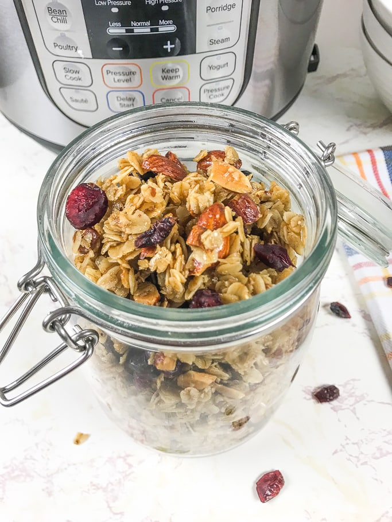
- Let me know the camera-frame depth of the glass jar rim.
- 26.2 cm.
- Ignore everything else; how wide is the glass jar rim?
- 9.5 cm.
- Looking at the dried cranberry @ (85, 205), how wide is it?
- 1.4 cm.
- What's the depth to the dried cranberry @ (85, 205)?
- 29.7 cm.
